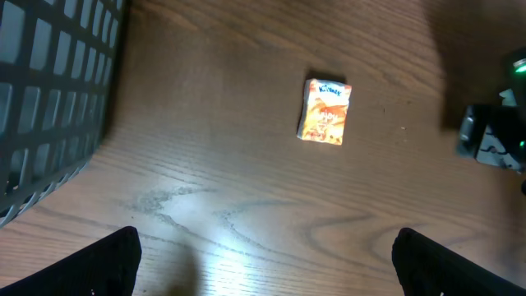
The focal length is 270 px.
Q: Left/right offset of the packet with respect to the end effector? [m]
A: right by 0.073
Q: Compute the distance along the gripper's forward axis from the finger tips to the packet. [m] Number only.
A: 0.235
